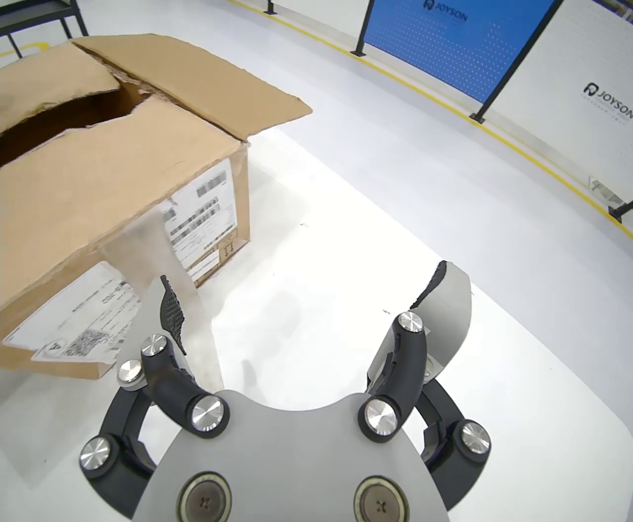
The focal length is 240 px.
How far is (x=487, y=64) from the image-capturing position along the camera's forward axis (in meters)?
1.79

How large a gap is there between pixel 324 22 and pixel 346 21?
289 millimetres

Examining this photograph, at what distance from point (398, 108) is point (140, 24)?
8.463ft

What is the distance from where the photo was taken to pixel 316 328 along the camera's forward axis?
298 mm

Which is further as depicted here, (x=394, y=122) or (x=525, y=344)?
(x=394, y=122)

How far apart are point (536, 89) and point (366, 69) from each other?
1.48 meters

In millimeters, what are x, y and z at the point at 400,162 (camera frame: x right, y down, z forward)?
(664, -645, 1567)

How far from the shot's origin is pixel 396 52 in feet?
7.26

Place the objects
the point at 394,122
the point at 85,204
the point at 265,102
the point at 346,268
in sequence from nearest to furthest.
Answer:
the point at 85,204 < the point at 265,102 < the point at 346,268 < the point at 394,122

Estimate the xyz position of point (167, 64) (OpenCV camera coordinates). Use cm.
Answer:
(-15.5, -22.6, 26.4)

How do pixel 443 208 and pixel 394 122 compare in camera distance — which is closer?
pixel 443 208

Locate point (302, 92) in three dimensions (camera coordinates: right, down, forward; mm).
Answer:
(8, -1325, 1853)

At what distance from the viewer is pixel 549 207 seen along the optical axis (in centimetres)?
156.8

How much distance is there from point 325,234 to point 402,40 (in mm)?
2874

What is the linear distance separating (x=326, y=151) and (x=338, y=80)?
1.04 meters

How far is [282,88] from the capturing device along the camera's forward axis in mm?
1839

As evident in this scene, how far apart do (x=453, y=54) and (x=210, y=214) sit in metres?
2.85

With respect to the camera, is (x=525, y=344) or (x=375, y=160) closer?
(x=525, y=344)

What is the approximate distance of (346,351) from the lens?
291 mm

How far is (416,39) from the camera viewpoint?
80.03 inches

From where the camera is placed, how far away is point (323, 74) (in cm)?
205.9

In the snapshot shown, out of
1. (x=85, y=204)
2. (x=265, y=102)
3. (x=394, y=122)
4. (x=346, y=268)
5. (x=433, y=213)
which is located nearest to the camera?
(x=85, y=204)

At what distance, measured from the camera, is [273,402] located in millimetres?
255
